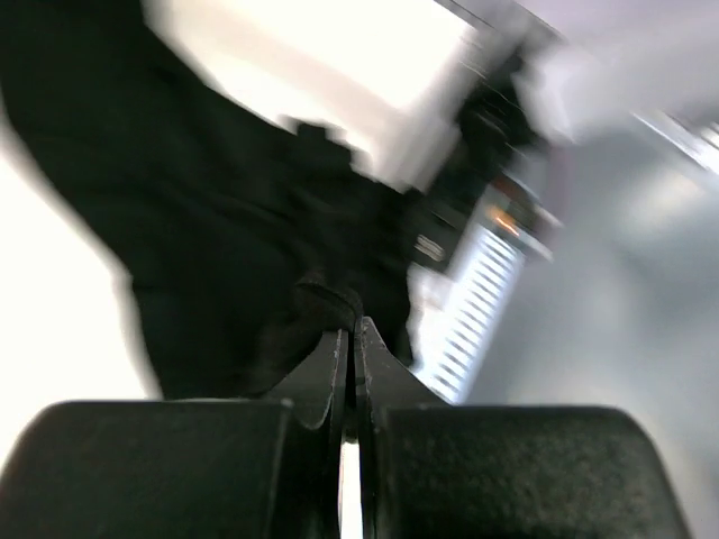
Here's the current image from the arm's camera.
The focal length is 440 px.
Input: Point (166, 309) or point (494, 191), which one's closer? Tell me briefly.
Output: Point (166, 309), I think.
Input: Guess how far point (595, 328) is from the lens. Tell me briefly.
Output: 43.2 centimeters or so.
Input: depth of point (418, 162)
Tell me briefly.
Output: It's 44.5 centimeters away.
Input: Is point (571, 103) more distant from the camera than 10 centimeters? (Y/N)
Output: Y
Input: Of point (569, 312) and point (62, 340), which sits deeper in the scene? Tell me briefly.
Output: My answer is point (569, 312).
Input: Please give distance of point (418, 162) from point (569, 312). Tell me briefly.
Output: It comes to 21.2 centimeters.
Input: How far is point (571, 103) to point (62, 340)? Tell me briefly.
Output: Estimated: 39.0 centimeters.
